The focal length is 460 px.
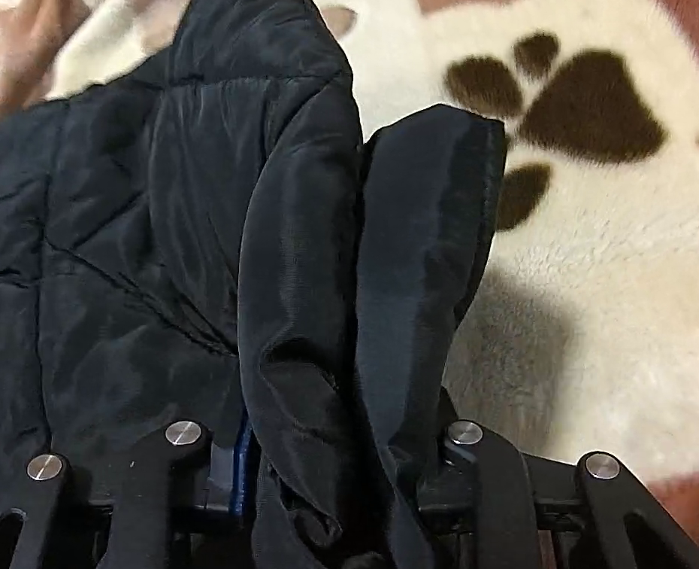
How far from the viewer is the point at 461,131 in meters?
0.11

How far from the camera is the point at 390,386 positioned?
0.300 feet

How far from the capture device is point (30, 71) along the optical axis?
1.555 ft

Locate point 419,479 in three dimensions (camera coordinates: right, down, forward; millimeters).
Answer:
(13, 36, 80)

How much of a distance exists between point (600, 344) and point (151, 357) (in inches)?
6.82

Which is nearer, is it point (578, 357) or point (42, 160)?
point (578, 357)

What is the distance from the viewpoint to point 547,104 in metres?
0.20

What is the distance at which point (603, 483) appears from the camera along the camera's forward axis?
6.8 cm

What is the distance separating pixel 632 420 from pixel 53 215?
268 millimetres

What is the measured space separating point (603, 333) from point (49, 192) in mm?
264

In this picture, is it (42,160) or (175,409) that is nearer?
(175,409)

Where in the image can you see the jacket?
(140, 204)

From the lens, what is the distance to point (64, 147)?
209mm

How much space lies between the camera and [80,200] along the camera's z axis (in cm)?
19.0

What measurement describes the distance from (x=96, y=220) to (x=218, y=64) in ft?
0.30

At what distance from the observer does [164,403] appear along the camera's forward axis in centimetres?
16.2

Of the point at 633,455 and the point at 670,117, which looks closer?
the point at 633,455

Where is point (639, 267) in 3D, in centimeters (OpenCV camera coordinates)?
(11.6, -0.3, 15.8)

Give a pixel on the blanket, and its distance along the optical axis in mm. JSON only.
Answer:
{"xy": [659, 295], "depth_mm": 150}
